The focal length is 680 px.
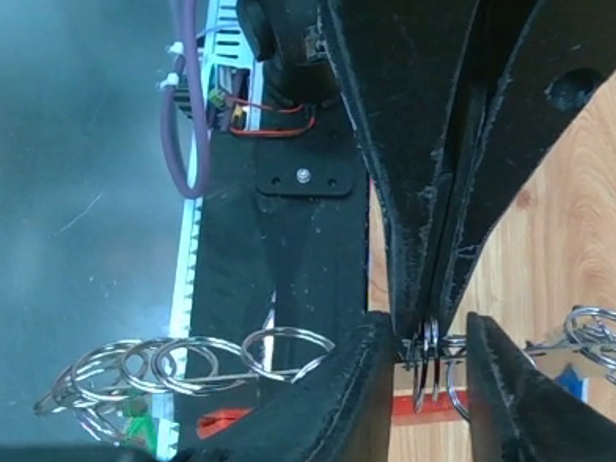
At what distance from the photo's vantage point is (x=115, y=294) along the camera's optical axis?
0.49 m

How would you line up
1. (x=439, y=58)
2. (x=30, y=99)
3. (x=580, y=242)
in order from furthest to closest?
1. (x=30, y=99)
2. (x=580, y=242)
3. (x=439, y=58)

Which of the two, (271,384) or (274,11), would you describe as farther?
(271,384)

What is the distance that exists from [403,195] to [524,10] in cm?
4.2

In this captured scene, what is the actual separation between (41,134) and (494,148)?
0.49 meters

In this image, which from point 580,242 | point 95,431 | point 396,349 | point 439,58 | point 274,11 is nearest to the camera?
point 439,58

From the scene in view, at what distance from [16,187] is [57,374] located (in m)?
0.14

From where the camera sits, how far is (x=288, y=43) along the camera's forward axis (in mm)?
416

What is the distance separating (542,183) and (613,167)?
60 millimetres

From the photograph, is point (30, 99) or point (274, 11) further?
point (30, 99)

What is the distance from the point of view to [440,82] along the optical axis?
0.09 meters

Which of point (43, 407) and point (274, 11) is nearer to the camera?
point (274, 11)

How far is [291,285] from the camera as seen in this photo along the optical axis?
47.8 cm

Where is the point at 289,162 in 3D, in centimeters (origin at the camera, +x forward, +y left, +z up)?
(50.8, 1.1, 5.0)

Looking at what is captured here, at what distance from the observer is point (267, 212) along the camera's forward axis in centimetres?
49.9

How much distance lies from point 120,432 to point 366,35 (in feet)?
1.37

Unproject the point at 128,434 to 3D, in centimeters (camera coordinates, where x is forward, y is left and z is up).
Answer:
(45.1, 11.1, -12.9)

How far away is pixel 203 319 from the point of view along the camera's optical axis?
474 millimetres

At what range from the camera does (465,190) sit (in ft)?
0.38

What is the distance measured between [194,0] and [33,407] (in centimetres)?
32.6

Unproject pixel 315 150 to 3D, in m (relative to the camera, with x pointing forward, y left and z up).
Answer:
(0.510, -0.007, 0.060)

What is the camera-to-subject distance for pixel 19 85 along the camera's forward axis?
0.55 metres

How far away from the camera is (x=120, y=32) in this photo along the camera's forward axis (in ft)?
1.86
